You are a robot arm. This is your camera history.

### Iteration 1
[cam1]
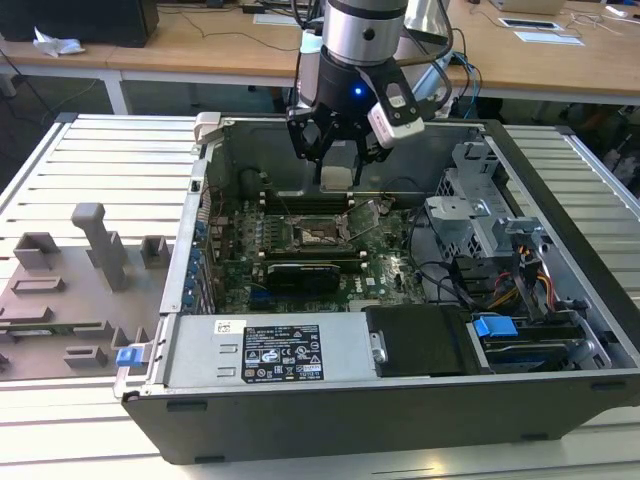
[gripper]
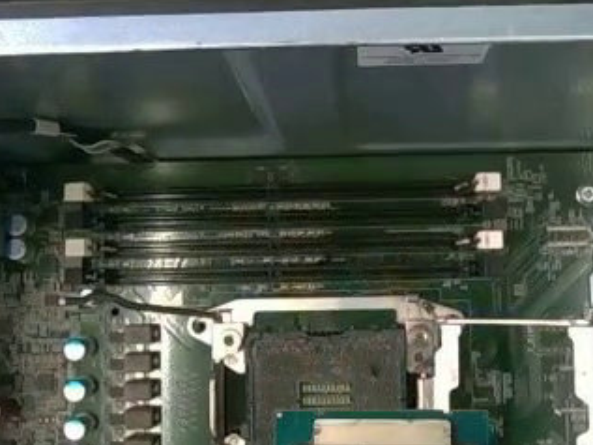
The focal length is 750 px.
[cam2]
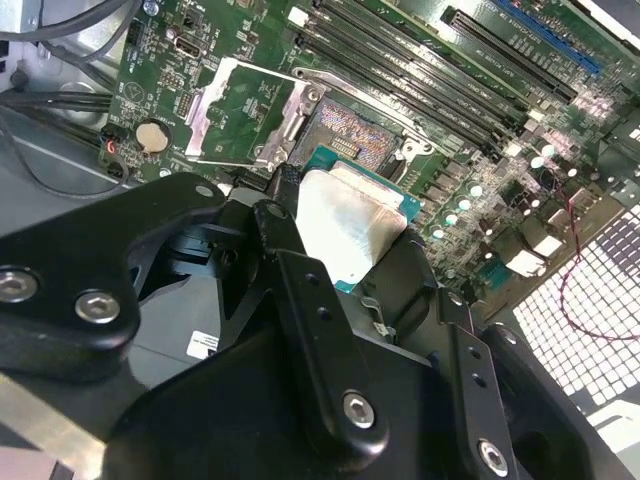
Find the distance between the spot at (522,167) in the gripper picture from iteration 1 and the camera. 10.9 in

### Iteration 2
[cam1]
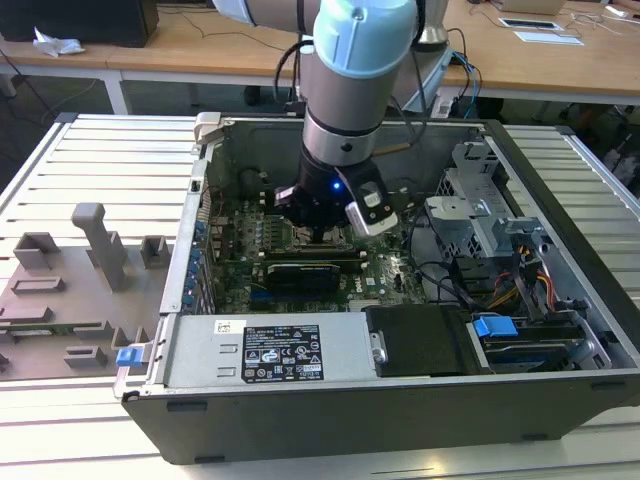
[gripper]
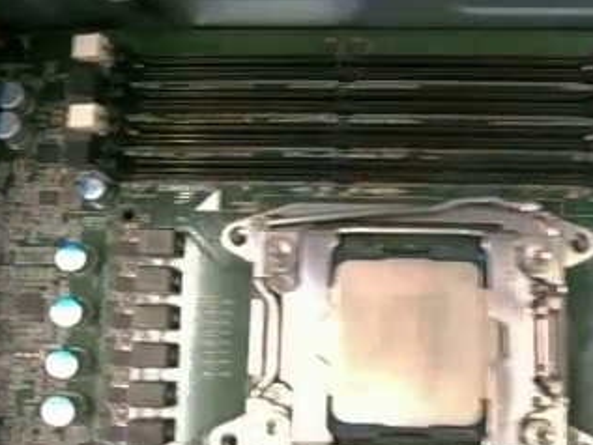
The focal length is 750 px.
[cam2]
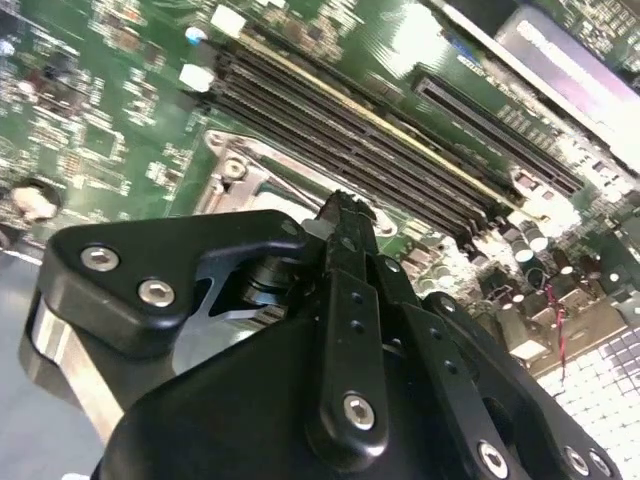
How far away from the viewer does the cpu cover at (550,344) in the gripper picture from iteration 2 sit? 7.5 in
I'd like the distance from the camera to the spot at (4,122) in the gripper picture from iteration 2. 8.4 in
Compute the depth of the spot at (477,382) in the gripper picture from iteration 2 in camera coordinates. 7.4 in
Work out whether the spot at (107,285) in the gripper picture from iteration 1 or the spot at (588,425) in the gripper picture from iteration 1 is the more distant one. The spot at (107,285) in the gripper picture from iteration 1
